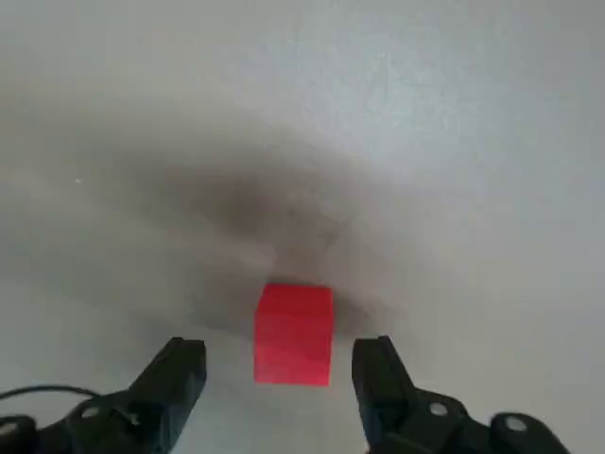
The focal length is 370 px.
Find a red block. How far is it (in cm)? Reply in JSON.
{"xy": [294, 332], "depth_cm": 16.0}
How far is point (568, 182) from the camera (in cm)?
17.6
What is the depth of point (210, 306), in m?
0.196
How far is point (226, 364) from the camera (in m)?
0.204
